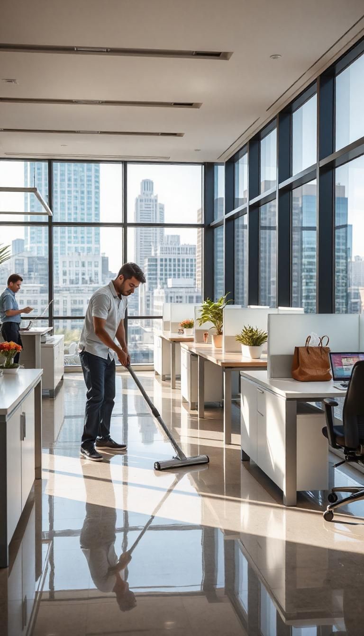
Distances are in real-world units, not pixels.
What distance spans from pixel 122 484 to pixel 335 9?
364cm

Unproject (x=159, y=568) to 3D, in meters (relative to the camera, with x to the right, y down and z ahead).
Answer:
(-0.10, 1.18, 2.79)

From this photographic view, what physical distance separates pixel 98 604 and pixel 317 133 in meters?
4.42

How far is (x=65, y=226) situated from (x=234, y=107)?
4.53 metres

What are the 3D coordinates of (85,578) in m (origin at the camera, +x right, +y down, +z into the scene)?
(-0.44, 1.19, 2.71)

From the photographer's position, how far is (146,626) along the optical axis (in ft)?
7.61

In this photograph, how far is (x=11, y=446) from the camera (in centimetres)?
294

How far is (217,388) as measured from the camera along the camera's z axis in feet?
22.4

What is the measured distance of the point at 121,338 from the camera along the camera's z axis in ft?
16.1

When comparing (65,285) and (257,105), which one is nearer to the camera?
(257,105)

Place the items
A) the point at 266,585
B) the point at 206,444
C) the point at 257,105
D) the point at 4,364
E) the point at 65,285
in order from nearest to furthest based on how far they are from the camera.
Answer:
the point at 266,585 < the point at 4,364 < the point at 206,444 < the point at 257,105 < the point at 65,285

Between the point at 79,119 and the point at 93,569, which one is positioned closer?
the point at 93,569

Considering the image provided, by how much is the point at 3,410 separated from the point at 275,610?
58.8 inches

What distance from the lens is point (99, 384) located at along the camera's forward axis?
4.68 meters

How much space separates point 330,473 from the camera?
14.3 ft

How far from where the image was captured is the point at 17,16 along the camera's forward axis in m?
4.25

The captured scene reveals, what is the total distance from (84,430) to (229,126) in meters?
4.29

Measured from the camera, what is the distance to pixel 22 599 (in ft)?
8.27

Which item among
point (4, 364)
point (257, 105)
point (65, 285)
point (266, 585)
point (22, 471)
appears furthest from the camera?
point (65, 285)

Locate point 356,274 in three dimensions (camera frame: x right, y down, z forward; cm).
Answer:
(146, -37, 494)

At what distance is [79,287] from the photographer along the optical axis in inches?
401

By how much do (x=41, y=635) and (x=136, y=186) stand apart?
8.68m

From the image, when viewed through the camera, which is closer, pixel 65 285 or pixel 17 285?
pixel 17 285
